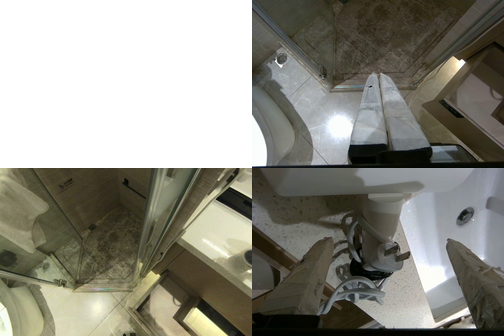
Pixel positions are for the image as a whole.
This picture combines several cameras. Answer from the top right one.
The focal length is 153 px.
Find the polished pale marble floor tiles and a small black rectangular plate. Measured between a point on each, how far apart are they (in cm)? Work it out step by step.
Polished pale marble floor tiles: pixel (327, 116), depth ≈ 101.1 cm
Small black rectangular plate: pixel (451, 109), depth ≈ 58.6 cm
Offset across the image ≈ 59.1 cm
Depth offset = 101.1 - 58.6 = 42.5 cm
Distance = sqrt(offset across the image^2 + depth offset^2) = sqrt(59.1^2 + 42.5^2) = 72.8 cm
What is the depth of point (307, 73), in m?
1.084
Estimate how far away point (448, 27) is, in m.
1.137
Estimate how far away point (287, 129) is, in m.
0.917
